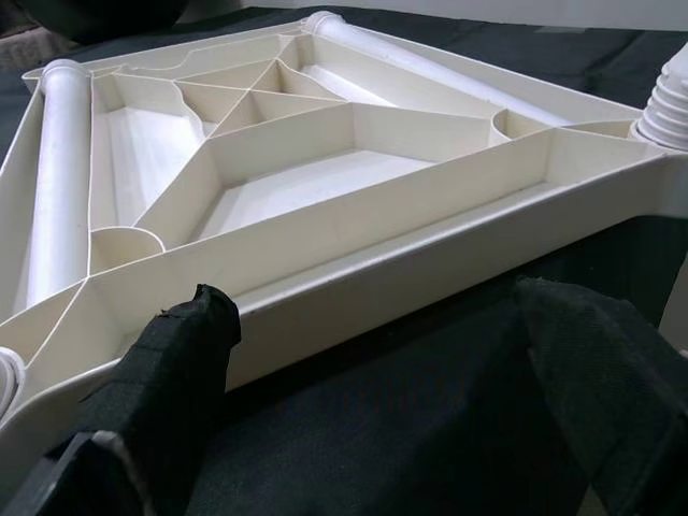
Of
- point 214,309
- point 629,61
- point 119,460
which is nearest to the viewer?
point 119,460

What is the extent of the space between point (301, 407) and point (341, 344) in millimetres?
28

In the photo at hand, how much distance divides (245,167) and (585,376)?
0.796 ft

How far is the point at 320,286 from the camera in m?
0.148

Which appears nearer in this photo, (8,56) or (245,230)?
(245,230)

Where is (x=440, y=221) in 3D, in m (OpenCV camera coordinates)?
(0.041, -0.016, 0.193)

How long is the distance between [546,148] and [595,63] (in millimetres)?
280

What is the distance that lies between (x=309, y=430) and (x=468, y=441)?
0.050 m

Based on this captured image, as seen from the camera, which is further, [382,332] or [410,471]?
[382,332]

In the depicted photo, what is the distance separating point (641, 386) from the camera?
2.46 inches

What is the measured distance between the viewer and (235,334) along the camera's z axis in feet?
0.329

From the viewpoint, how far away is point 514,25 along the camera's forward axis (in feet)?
1.955

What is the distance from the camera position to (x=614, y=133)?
233mm

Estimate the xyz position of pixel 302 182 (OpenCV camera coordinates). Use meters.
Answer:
(-0.028, -0.047, 0.275)

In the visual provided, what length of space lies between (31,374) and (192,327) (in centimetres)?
6.2

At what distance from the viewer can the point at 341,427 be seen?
139 millimetres

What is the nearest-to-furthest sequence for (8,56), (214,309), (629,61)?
(214,309), (629,61), (8,56)

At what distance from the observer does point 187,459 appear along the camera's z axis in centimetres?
7.3

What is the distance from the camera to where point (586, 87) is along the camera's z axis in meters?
0.376

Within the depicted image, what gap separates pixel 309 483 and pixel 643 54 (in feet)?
1.732

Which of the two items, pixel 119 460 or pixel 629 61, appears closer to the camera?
pixel 119 460

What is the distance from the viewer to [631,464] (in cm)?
6.3

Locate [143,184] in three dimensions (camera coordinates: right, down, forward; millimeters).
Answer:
(-126, -45, 269)
